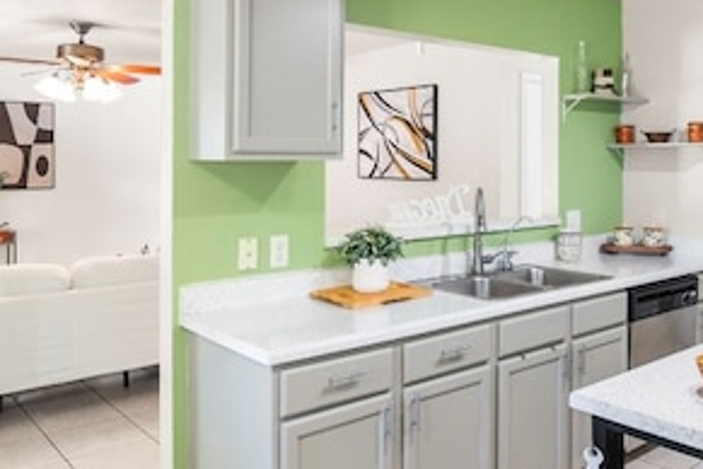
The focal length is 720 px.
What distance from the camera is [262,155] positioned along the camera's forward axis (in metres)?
2.56

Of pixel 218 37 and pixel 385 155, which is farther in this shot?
pixel 385 155

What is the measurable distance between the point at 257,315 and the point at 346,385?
1.66 ft

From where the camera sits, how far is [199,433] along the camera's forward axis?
265 cm

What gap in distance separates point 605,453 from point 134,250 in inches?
276

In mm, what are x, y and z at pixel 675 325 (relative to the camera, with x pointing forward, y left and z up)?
(3519, -1642, -457)

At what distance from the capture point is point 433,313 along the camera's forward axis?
260cm

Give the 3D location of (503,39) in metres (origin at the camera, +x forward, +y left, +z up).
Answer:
(3.59, -0.79, 1.00)

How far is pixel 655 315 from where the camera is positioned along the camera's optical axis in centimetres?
341

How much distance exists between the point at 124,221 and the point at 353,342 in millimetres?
6242

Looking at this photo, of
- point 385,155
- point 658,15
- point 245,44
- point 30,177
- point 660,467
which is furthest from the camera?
point 30,177

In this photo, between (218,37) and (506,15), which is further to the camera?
(506,15)

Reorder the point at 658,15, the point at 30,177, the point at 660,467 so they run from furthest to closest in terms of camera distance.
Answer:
the point at 30,177 > the point at 658,15 > the point at 660,467

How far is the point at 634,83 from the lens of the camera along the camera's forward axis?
13.6 feet

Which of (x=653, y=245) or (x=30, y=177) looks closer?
(x=653, y=245)

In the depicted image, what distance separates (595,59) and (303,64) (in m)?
2.19

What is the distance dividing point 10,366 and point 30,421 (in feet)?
1.26

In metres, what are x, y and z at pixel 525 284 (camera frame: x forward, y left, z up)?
(3.28, -0.81, -0.22)

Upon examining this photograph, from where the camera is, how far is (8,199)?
7.49 metres

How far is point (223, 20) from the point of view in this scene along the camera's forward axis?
8.10ft

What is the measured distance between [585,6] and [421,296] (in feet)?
7.11

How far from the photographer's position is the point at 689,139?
378cm

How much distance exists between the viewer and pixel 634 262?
12.5ft
